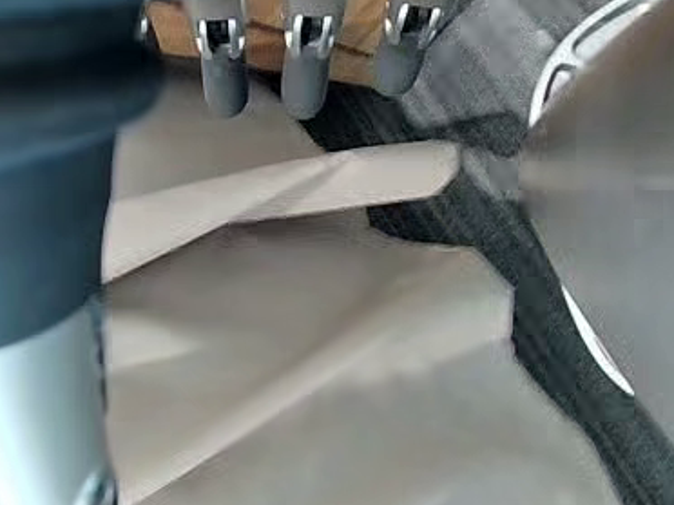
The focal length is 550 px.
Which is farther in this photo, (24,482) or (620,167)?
(620,167)

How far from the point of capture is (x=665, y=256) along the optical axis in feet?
0.54

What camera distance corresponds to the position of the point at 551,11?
664 millimetres

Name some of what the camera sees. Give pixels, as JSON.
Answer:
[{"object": "beige sheet", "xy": [250, 384]}]

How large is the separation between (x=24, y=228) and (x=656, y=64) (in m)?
0.17

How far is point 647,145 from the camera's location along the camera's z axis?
167 millimetres

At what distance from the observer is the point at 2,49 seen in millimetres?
47

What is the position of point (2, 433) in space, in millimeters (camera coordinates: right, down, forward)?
(-43, 23, 67)

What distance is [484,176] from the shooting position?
0.72 m

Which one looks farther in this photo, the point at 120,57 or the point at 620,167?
the point at 620,167

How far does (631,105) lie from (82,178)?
0.540 ft

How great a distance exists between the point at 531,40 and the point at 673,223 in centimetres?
59.1

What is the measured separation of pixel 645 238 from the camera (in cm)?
17.0

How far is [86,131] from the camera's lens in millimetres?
55

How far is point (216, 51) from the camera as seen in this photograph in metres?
0.15

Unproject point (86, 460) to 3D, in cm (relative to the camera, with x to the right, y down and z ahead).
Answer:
(-4.1, 3.4, 8.6)
